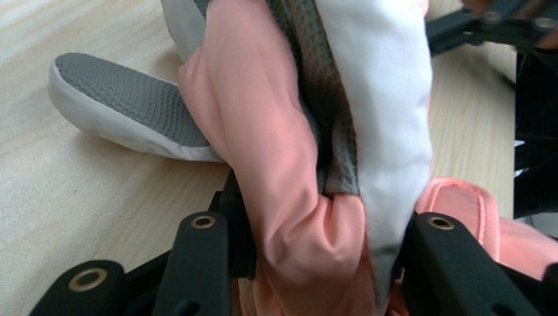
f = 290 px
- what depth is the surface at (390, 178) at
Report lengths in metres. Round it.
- 0.07 metres, roughly.
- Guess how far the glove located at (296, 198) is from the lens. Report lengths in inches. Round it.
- I'd say 3 inches.
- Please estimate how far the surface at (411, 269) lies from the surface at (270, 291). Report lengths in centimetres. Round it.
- 4 centimetres
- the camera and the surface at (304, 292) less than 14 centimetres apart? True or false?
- true
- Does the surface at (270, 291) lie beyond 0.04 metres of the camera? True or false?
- true
